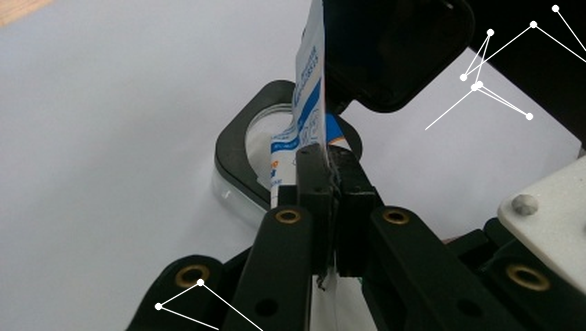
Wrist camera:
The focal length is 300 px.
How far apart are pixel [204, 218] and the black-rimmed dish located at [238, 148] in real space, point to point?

Roughly 8.7 cm

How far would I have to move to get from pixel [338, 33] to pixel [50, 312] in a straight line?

Roughly 23.9 cm

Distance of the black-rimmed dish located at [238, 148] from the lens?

Roughly 16.4 cm

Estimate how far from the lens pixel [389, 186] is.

Roughly 28.0 cm

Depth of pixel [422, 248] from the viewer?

Roughly 6.3 cm

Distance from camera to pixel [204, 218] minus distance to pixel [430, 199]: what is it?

Roughly -6.4 cm

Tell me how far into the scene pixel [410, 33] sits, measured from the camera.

Roughly 14.9 cm

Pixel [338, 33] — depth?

Roughly 16.5 cm

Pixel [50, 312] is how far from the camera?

Roughly 18.2 cm

